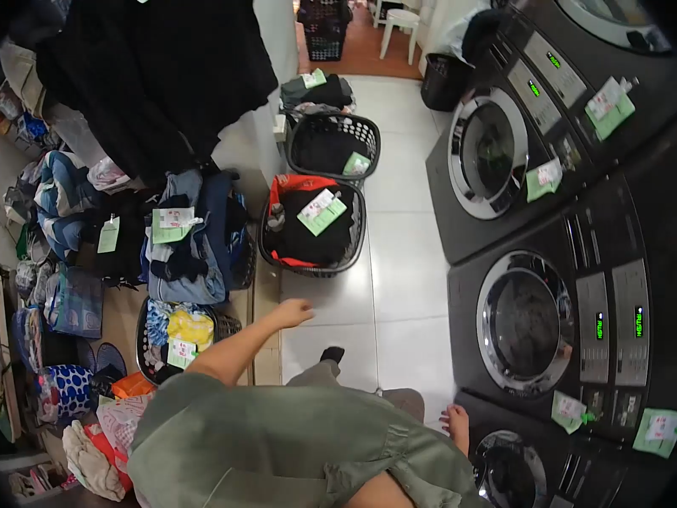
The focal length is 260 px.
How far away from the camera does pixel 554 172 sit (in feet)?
1.686

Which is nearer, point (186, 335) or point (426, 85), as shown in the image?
point (186, 335)

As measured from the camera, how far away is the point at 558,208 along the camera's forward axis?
1.762 ft

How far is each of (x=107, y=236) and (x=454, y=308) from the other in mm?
1602

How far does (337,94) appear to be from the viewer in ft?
3.509

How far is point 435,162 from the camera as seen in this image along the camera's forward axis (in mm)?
1352

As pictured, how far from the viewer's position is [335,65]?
1.697 metres

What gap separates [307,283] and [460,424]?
0.958 metres

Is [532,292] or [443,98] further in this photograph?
[443,98]

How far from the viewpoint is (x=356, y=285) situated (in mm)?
1290

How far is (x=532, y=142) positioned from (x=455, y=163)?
0.540 metres

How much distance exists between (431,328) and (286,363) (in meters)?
0.776

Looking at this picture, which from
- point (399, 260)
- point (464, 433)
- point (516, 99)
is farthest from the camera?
point (399, 260)

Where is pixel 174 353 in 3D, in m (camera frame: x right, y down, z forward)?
(-0.607, 0.363, 0.775)

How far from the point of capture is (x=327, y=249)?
87.3cm

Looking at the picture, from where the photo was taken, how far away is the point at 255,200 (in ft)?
3.085

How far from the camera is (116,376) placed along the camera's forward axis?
105.8 cm

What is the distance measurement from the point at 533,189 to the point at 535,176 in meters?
0.043

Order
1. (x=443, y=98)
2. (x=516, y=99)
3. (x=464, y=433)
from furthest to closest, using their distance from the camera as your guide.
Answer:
(x=443, y=98) → (x=516, y=99) → (x=464, y=433)

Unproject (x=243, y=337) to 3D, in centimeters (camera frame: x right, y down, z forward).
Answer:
(-16.3, 14.3, 41.1)

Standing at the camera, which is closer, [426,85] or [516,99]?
[516,99]

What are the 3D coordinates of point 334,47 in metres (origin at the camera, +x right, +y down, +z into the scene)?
(-0.024, -1.559, 1.513)

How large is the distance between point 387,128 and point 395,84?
54.4 centimetres
